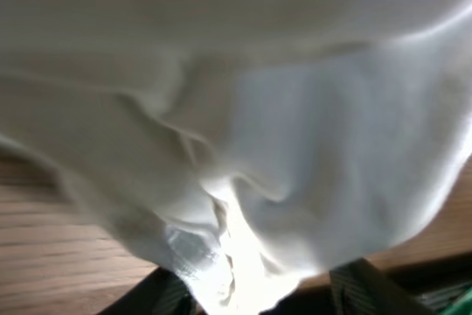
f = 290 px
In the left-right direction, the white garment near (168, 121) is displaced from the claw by 2cm left.
